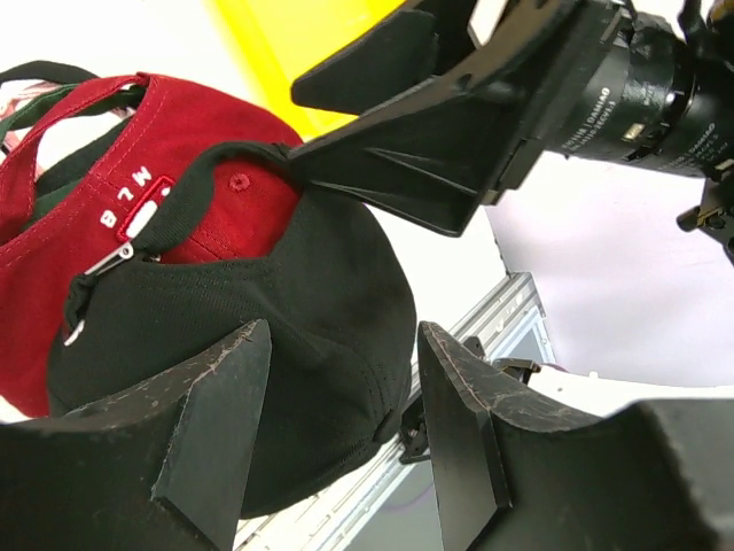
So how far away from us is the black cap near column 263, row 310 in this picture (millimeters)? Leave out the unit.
161

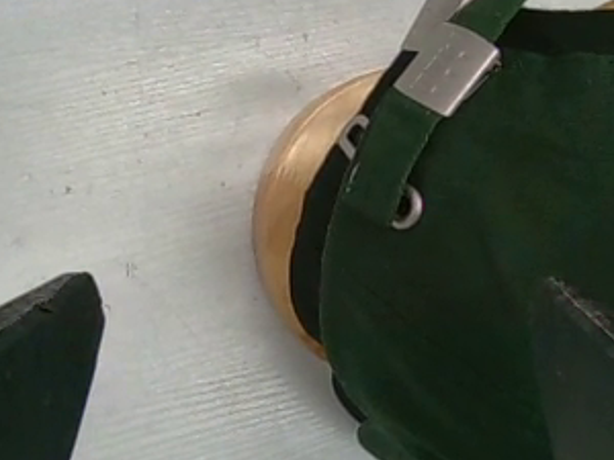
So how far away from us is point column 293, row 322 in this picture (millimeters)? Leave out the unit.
372

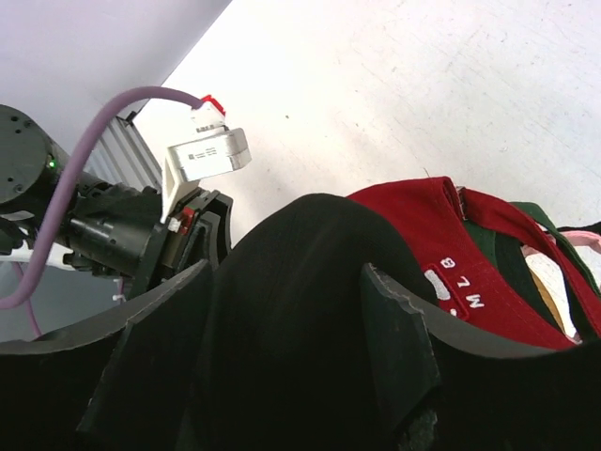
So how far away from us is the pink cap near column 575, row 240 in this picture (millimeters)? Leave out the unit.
191

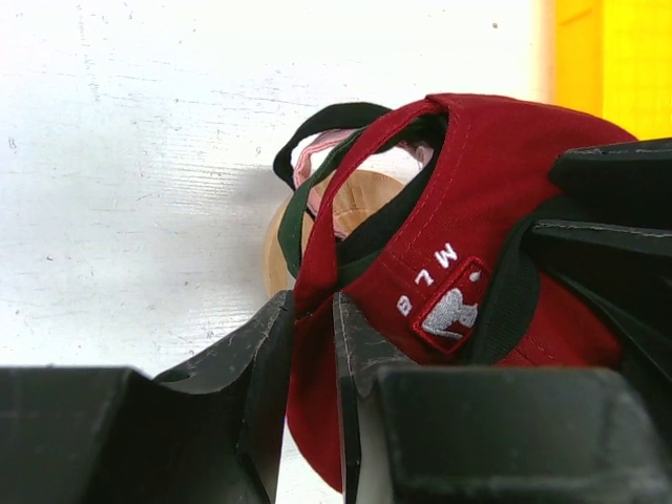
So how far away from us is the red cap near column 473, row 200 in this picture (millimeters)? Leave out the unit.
128

